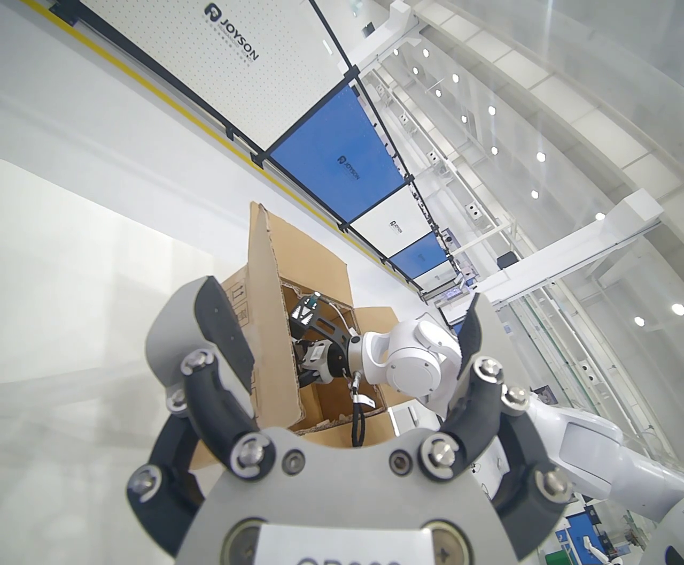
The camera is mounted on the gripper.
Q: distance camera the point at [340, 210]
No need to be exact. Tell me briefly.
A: The depth of the point at [340, 210] is 316 cm.
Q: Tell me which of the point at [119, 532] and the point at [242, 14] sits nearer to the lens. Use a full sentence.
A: From the camera's viewpoint, the closer of the point at [119, 532] and the point at [242, 14] is the point at [119, 532].
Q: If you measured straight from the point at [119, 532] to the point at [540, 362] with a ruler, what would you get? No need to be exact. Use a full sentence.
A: The direct distance between the point at [119, 532] and the point at [540, 362] works out to 762 cm.
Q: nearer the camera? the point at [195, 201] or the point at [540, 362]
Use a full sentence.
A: Comparing the point at [195, 201] and the point at [540, 362], the smaller distance from the camera belongs to the point at [195, 201].
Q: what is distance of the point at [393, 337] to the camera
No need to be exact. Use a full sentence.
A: Relative to the camera, the point at [393, 337] sits at a depth of 38 cm.
